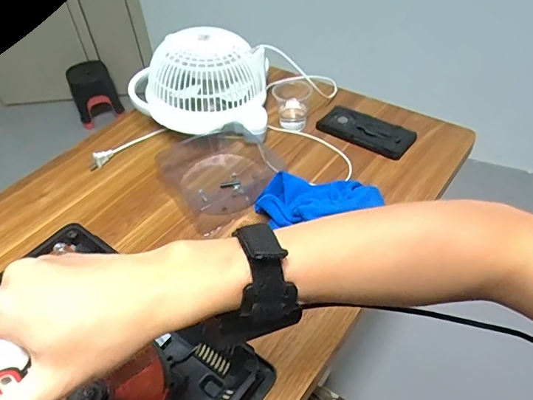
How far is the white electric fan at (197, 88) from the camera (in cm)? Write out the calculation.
Opposite edges: (128, 85), (266, 85)
True size ≈ 25.5 cm
Size in pixels = 266 - 128 = 138 px
Focal length ≈ 440 px
Depth = focal length * true size / size in pixels = 440 * 25.5 / 138 = 81.3 cm
